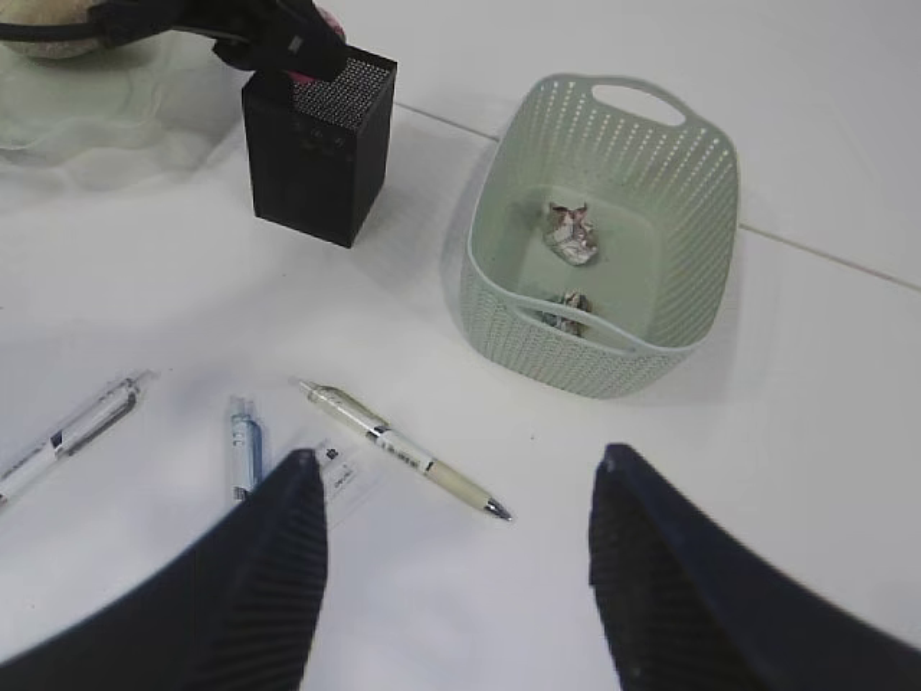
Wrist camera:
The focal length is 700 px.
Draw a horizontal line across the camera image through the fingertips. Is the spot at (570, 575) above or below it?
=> In the camera image, the spot at (570, 575) is below the fingertips.
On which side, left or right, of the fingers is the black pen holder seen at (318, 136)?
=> Left, that's it.
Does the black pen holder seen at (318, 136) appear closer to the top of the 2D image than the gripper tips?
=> Yes.
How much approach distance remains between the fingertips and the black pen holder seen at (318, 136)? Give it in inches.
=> 12.8 in more.
